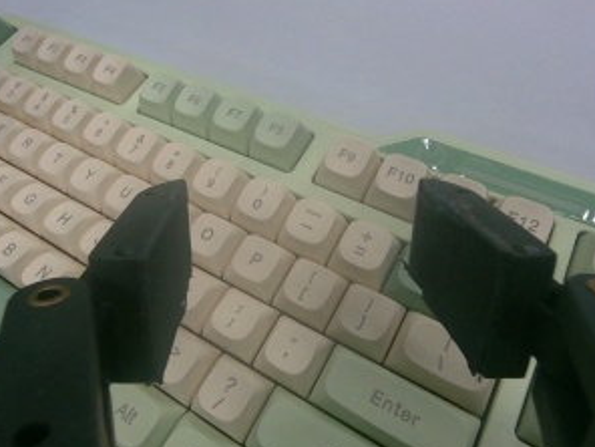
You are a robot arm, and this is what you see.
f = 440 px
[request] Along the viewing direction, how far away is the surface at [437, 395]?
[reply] Estimated at 4.7 in.
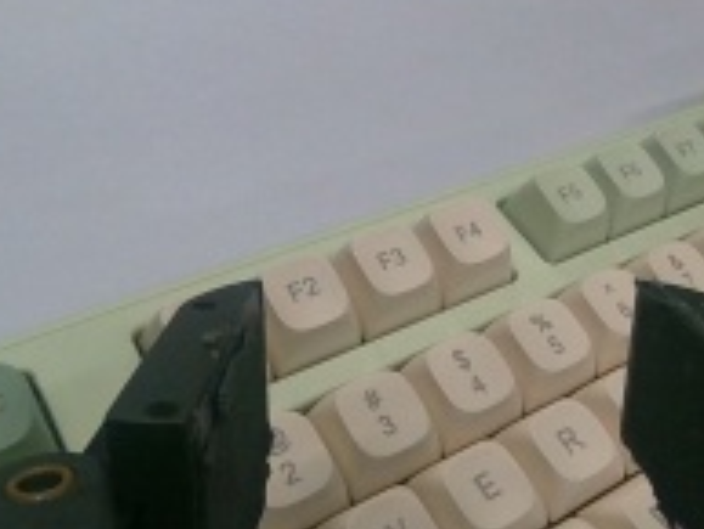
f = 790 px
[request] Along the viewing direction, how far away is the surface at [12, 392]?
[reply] Estimated at 4.7 in.
